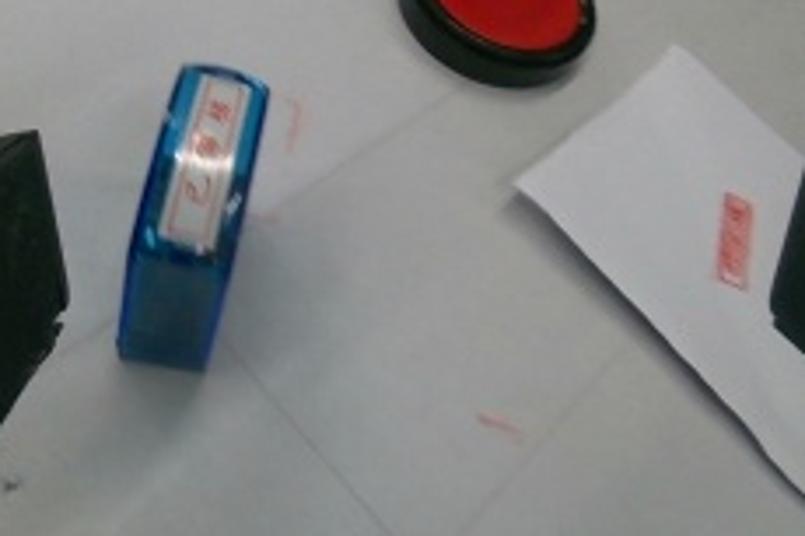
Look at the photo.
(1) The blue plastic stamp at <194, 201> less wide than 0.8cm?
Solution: No.
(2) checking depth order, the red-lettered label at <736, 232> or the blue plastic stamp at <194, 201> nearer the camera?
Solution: The blue plastic stamp.
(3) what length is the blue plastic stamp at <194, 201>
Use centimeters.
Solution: 6.6cm.
